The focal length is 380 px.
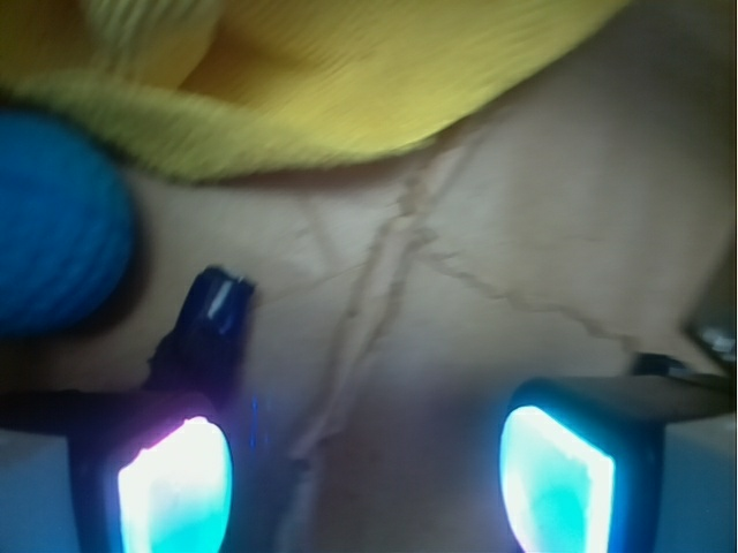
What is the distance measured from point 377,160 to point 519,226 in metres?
0.041

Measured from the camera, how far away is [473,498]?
93 mm

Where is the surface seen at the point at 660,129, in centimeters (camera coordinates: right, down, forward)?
(9.1, -4.5, 10.3)

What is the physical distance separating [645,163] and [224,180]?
116mm

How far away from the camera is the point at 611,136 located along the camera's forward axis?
0.102m

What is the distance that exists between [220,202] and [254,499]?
0.241 ft

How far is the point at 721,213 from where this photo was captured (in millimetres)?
103

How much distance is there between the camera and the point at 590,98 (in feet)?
0.336

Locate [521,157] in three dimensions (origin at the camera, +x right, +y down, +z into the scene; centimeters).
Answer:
(4.6, -3.3, 10.0)

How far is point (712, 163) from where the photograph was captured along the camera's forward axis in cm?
10.4

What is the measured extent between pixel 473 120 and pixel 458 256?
0.037 meters

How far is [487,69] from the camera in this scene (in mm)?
80

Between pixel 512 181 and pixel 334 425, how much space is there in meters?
0.078

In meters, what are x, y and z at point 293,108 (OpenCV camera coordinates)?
(-0.013, -0.039, 0.085)

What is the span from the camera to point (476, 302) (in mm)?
96

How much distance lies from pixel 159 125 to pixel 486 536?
0.123 meters

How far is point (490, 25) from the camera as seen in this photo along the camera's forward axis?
0.077 metres

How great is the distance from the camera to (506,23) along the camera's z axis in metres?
0.077
